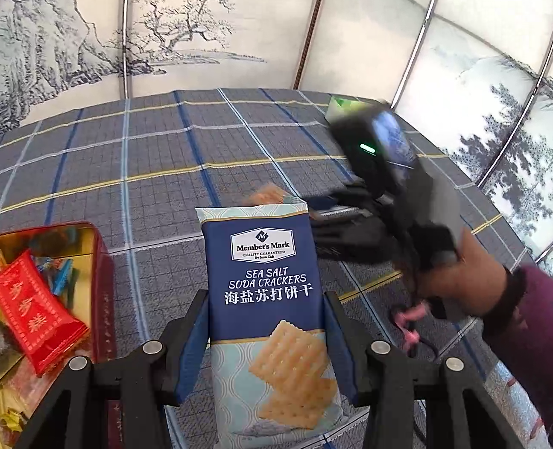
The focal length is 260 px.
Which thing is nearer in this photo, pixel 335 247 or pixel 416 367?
pixel 416 367

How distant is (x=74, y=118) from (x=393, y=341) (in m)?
0.625

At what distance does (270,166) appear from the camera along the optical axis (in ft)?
1.196

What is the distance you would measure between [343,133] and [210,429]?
0.228 metres

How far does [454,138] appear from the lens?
0.851m

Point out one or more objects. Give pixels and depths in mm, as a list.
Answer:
- toffee tin [100, 263]: 173 mm
- painted screen [226, 25]: 518 mm
- plaid cloth [132, 162]: 316 mm

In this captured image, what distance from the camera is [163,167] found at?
1.052 ft

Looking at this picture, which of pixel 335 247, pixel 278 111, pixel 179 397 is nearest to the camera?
pixel 179 397

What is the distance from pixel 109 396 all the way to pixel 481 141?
1.184 m

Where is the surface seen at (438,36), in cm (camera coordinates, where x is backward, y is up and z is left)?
(-67.0, 72.0, -62.6)

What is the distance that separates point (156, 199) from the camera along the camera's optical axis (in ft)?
0.923

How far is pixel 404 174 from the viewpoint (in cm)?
15.7

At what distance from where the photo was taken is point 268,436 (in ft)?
0.257

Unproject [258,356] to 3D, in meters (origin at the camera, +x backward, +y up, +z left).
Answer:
(-0.097, -0.053, 0.007)

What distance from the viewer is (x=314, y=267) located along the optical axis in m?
0.121

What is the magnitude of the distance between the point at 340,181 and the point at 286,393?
0.333 m

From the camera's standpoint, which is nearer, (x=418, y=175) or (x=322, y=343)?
(x=322, y=343)

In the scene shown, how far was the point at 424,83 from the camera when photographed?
0.824 meters
